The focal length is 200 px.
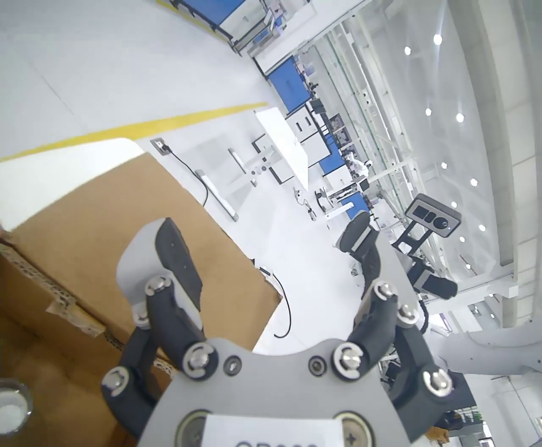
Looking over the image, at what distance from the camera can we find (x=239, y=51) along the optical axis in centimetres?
414.7

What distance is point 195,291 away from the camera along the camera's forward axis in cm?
10.2

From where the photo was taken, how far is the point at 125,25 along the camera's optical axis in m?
1.539

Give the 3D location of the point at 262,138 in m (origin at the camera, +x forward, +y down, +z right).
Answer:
(2.791, -1.183, -0.174)

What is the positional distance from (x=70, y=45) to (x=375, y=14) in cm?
637.7

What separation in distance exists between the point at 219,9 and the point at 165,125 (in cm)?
300.1

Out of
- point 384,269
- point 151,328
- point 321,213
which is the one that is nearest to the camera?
point 151,328

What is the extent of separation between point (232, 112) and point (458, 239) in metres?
7.006

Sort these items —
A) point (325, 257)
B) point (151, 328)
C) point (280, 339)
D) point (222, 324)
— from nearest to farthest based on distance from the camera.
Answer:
1. point (151, 328)
2. point (222, 324)
3. point (280, 339)
4. point (325, 257)

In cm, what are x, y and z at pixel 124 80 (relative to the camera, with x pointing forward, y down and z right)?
(129.7, -97.9, -103.1)

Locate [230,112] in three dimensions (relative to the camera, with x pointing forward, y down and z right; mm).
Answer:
(2621, -1466, -579)

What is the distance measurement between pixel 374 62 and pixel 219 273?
6.873m

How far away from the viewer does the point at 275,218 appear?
7.991ft

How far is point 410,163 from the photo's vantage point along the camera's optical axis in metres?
5.786

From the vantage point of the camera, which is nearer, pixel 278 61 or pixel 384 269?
pixel 384 269

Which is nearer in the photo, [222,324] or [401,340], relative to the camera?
[401,340]

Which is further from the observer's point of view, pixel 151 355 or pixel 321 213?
pixel 321 213

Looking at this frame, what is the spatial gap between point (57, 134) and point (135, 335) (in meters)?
1.234

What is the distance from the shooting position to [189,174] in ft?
4.795

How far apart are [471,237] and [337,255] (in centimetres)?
471.1

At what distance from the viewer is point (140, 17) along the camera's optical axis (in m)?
1.768

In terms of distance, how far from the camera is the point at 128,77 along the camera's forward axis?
4.414 feet

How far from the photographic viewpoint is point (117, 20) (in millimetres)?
1464
